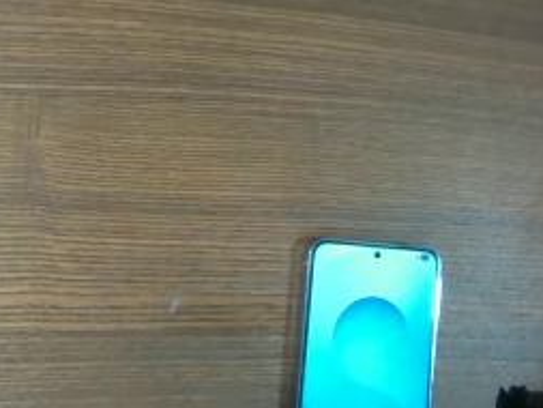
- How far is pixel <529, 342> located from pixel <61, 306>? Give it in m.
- Pixel <529, 342> and pixel <61, 306> sit about 0.247 meters from each other.
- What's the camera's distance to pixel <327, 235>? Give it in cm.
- From the viewpoint of this photo, pixel <327, 235> is 34.7 centimeters away.
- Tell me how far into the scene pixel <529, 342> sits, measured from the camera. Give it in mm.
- From the lens, pixel <529, 342> is about 390 millimeters away.
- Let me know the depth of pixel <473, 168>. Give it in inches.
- Seen from the camera, pixel <473, 168> lies at a depth of 14.9 inches.
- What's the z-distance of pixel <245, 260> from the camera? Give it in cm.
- Seen from the camera, pixel <245, 260> lies at a depth of 33.1 centimeters.
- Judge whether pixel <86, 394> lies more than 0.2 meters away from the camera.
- yes
